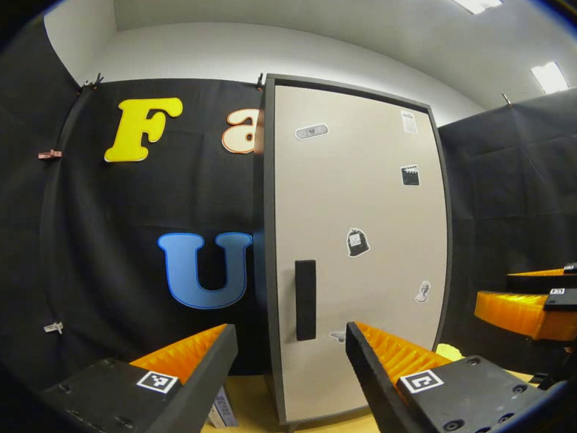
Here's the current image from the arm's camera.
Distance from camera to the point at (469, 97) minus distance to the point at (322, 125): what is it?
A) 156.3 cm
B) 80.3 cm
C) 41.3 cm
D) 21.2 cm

A

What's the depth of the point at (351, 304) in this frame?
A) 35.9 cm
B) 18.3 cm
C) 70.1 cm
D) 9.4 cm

A

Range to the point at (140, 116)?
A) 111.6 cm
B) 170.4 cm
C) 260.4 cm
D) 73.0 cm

D

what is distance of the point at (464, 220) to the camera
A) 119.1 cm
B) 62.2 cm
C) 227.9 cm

A

